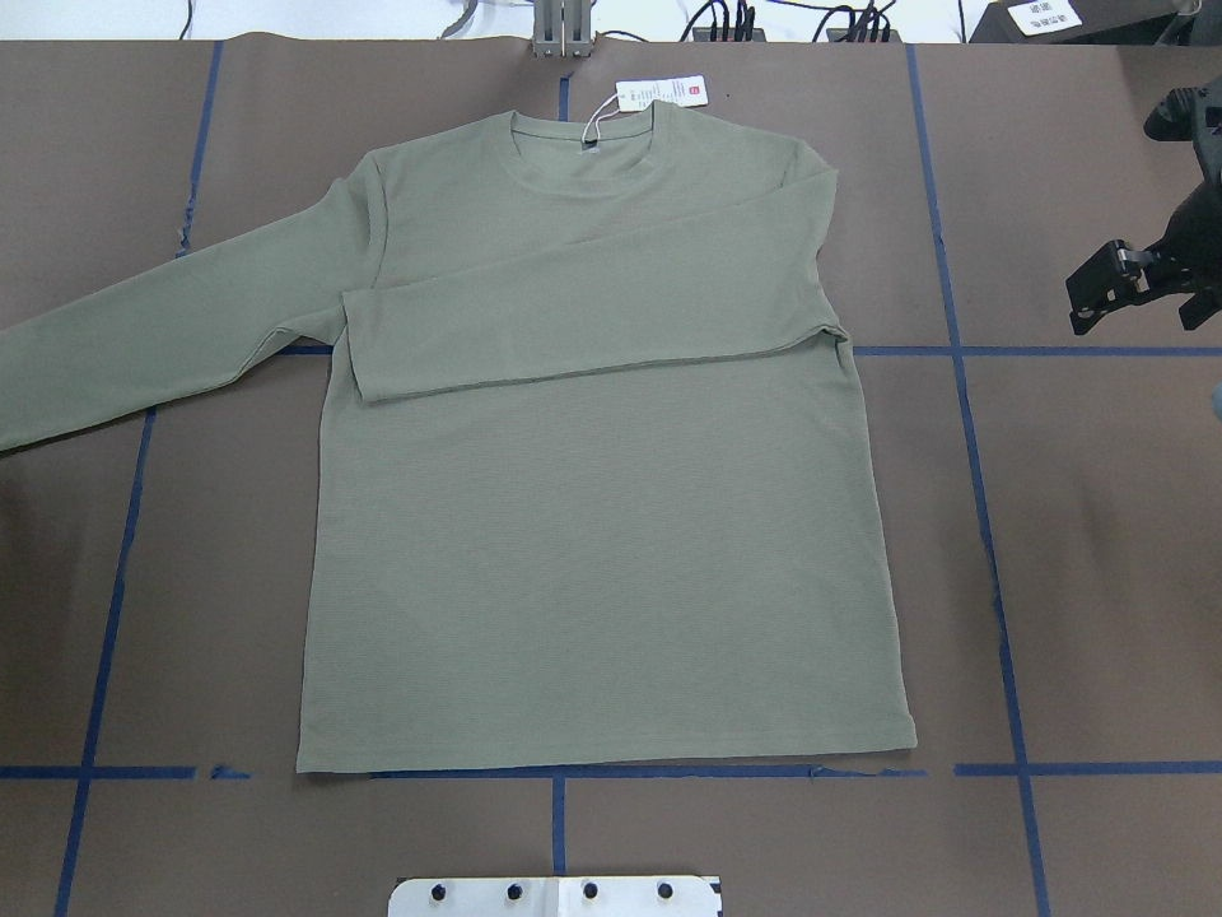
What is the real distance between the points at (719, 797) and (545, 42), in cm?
81.2
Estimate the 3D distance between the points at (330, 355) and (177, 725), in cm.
36.7
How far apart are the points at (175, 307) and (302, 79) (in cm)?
31.7
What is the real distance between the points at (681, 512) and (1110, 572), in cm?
39.9
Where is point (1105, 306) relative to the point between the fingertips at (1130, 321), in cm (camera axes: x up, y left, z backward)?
0.4, 5.0, 5.0
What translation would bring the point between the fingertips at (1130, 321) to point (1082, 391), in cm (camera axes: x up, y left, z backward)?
-4.6, -4.8, -15.7
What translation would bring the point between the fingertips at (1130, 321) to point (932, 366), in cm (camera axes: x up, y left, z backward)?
-2.0, 10.0, -16.4
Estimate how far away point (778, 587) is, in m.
0.816
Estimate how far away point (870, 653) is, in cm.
79.3
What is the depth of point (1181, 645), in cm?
80.0
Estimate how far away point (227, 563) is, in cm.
82.0
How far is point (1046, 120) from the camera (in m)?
1.013
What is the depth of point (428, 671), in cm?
78.6
